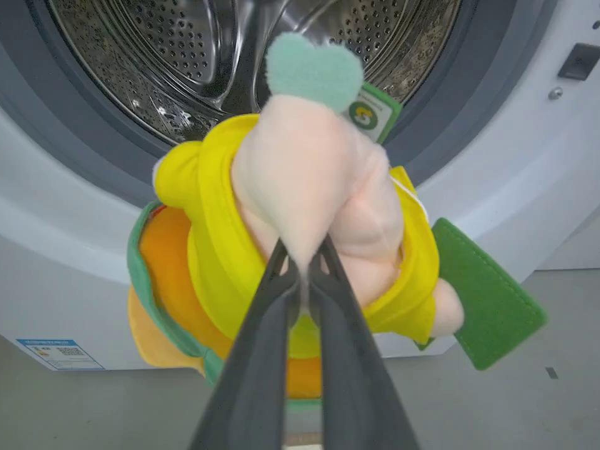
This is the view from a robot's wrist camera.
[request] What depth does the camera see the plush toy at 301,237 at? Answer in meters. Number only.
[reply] 0.094
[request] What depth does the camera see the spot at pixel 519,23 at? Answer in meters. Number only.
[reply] 0.169
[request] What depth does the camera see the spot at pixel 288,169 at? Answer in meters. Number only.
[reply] 0.095
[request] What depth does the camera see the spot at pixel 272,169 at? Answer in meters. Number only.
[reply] 0.097
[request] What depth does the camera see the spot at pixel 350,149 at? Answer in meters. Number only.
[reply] 0.100
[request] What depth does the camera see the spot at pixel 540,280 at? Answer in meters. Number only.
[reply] 0.680
